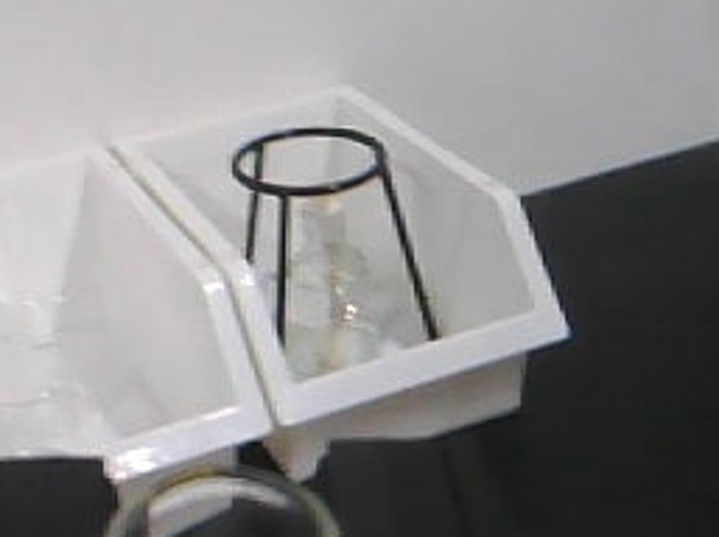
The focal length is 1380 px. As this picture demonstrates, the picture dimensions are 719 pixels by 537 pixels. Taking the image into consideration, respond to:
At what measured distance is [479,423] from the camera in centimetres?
71.6

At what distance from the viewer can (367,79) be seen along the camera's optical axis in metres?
0.849

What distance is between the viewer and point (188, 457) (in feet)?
1.984

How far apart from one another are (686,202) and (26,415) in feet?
1.486

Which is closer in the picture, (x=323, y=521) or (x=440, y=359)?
(x=323, y=521)

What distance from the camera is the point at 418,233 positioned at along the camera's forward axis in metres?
0.758

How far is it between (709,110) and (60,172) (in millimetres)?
475

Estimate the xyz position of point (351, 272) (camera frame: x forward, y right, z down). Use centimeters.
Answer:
(74.2, -0.5, 0.2)

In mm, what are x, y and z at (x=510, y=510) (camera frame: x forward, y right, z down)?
(659, 69, 112)

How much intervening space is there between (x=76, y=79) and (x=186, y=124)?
0.075 m

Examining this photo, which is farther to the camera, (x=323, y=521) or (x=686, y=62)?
(x=686, y=62)

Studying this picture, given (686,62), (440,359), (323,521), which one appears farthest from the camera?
(686,62)

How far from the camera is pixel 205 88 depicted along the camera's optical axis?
797 mm

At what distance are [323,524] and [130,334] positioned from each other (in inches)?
25.45

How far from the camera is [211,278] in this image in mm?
632

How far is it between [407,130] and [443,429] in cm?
17.2

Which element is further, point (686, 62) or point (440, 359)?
point (686, 62)

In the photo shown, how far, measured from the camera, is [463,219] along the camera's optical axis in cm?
72.0

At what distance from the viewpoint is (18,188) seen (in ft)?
2.477

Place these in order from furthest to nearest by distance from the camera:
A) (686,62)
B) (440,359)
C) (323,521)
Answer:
(686,62), (440,359), (323,521)

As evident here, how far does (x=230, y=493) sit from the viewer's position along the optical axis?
10.0 cm

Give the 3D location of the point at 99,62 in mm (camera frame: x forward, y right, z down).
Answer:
(757, -145, -115)

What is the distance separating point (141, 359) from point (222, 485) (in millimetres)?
629
